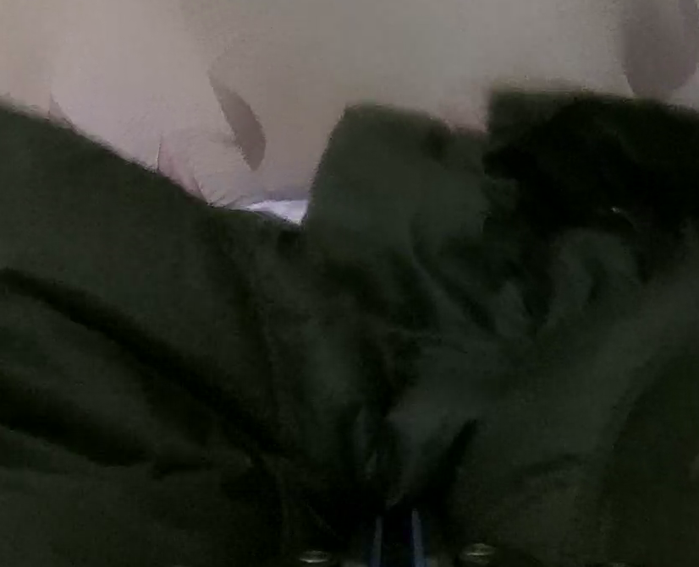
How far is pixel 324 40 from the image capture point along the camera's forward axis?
1.123 ft

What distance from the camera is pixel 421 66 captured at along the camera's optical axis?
1.076ft

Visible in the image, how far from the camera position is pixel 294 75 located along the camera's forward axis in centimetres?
36.4

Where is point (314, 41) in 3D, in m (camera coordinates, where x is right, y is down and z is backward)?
(-0.022, -0.140, -0.346)

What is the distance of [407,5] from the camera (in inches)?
12.26

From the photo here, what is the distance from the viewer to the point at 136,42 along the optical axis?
0.442m

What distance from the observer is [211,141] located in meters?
0.452

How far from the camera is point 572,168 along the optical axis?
0.216m

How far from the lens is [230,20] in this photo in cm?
35.7

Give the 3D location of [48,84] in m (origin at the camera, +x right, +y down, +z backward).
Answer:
(-0.275, -0.189, -0.515)

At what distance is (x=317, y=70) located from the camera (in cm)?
35.6

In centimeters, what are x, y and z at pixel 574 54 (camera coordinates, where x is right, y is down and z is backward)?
(10.7, -11.7, -28.7)
